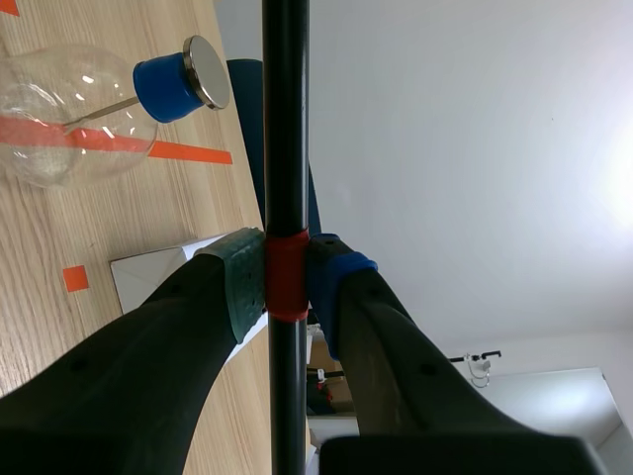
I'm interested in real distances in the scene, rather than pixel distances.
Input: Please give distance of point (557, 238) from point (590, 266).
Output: 0.33 m
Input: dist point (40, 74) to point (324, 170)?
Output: 1.37 m
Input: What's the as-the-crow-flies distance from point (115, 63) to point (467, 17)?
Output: 1.21 m
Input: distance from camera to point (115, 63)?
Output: 0.25 m
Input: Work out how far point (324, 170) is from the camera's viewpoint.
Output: 1.58 m
